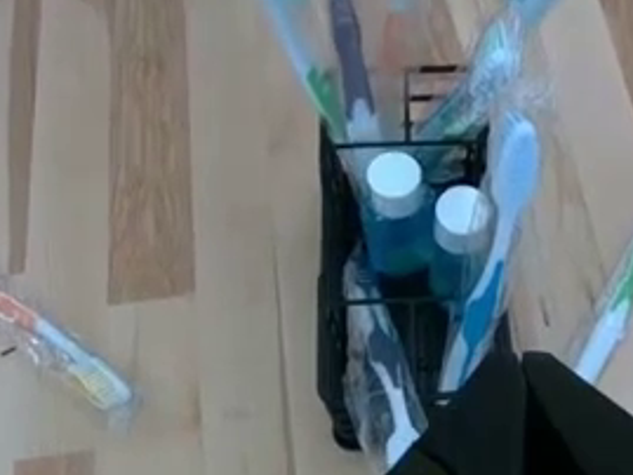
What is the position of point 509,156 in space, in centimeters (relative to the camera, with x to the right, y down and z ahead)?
(6.0, -2.5, 23.0)

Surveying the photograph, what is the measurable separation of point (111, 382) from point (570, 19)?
0.344 m

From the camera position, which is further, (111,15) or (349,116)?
(111,15)

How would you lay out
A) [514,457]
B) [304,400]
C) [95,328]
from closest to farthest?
[514,457], [304,400], [95,328]

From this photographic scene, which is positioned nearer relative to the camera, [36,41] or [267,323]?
[267,323]

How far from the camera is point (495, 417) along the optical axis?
0.079 m

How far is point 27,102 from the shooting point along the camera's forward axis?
19.33 inches

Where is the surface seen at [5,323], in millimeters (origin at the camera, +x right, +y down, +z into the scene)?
(-159, 45, 431)

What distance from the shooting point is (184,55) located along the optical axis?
1.616ft

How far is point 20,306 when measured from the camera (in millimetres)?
431

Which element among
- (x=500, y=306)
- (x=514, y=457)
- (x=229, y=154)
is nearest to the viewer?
(x=514, y=457)

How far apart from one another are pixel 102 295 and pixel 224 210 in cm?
7.8

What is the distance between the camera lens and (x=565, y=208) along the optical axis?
16.37 inches

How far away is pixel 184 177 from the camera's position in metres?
0.455

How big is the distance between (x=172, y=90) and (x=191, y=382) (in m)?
0.182

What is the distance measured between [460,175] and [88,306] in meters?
0.214

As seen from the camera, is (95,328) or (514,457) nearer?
(514,457)

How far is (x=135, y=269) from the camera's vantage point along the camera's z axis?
434 mm

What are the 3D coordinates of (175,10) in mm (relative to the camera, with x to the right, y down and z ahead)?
(-86, -144, 508)

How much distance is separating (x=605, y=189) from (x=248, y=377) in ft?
0.730

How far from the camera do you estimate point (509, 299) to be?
1.307 feet

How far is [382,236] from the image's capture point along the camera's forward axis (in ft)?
1.121

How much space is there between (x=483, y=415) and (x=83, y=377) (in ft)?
1.182
